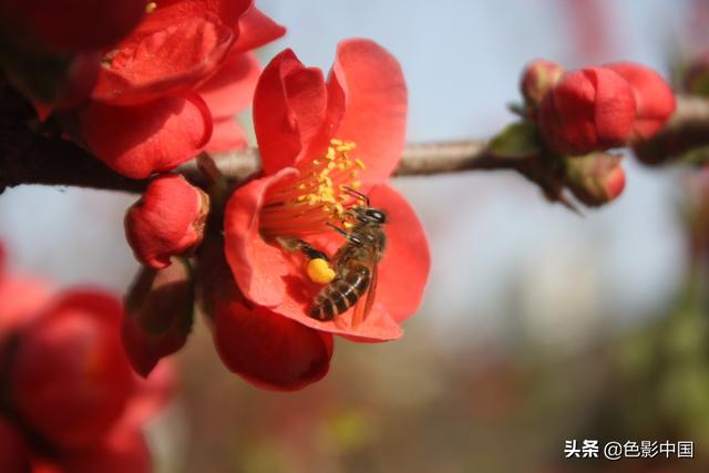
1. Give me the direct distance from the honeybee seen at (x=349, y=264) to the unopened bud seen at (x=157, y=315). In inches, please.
I'd say 0.8 in.
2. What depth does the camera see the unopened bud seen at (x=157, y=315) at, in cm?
About 12.0 cm.
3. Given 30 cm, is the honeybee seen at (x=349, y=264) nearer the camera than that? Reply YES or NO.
YES
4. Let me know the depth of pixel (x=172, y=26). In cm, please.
11.5 cm or so.
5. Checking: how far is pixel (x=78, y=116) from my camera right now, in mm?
109 mm or so.
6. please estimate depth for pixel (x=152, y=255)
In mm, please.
Roughly 113 mm.
